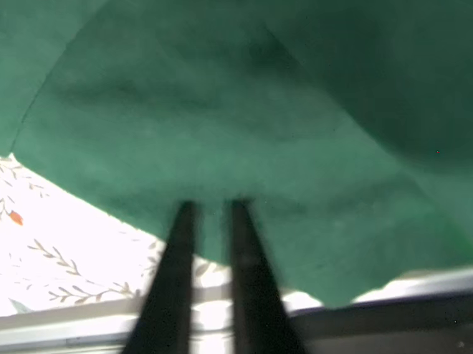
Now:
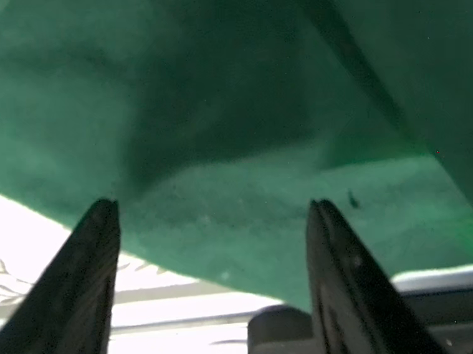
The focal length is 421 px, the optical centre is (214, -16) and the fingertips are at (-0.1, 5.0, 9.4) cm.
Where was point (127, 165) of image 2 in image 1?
[157, 169]
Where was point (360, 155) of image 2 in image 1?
[340, 155]
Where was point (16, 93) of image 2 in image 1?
[75, 116]
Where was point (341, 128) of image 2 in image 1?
[318, 132]
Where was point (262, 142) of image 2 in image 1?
[257, 147]
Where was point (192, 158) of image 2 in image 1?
[206, 162]
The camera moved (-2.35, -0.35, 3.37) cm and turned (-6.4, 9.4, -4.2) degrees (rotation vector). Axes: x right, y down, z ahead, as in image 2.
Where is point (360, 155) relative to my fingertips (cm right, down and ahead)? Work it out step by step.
In image 1: (340, 155)
Lens distortion: small
Corrected for the turn = (340, 155) rotated by (6.4, -9.4, 4.2) degrees = (254, 104)
Shift in x = 254 - 360 = -106 px
Pixels from centre = 254 - 214 = 40 px
Depth = (focal length · move right - pixels from centre · move ahead) / shift = (421 · (-2.35) - 40 · 3.37) / (-106) = (-989.35 - 134.8) / (-106) = -1124.15 / (-106) = 10.6 cm
Right of the camera ≈ 3.7 cm
Down from the camera ≈ 4.0 cm
Offset = (right, down, depth) - fingertips = (3.7, 4.0, 10.6) - (-0.1, 5.0, 9.4) = (3.8, -1.0, 1.2) cm
Would the fingertips close on that exact spot? maybe
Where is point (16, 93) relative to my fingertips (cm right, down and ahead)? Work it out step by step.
In image 1: (75, 116)
Lens distortion: small, but non-square pixels can throw off triangulation
Depth ≈ 10.7 cm
Right of the camera ≈ -5.0 cm
Down from the camera ≈ 2.6 cm
Offset = (right, down, depth) - fingertips = (-5.0, 2.6, 10.7) - (-0.1, 5.0, 9.4) = (-4.9, -2.4, 1.3) cm
Would the fingertips close on that exact spot? no
